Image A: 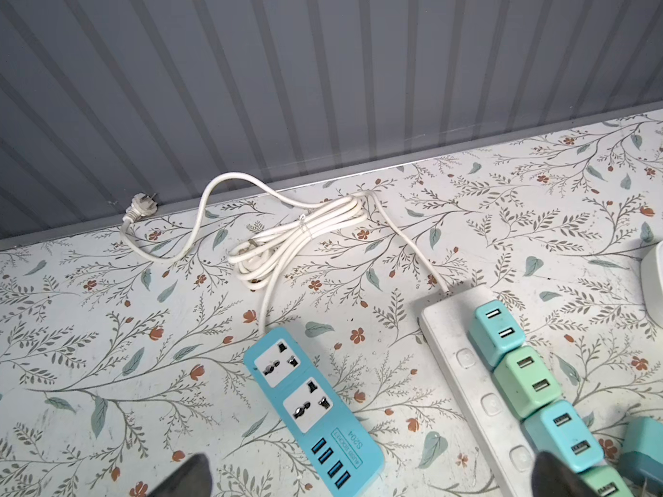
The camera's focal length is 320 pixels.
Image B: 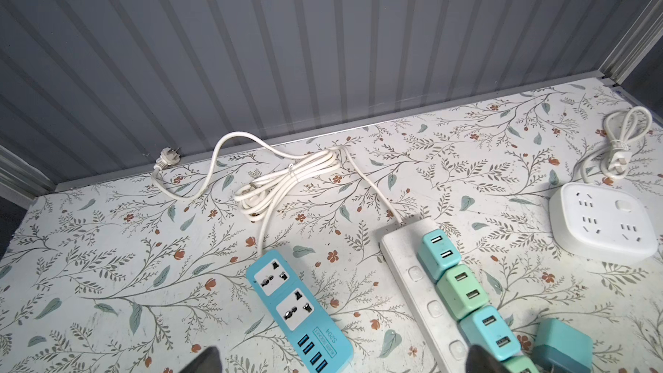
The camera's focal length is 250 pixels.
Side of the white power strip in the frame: right.
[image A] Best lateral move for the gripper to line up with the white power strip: right.
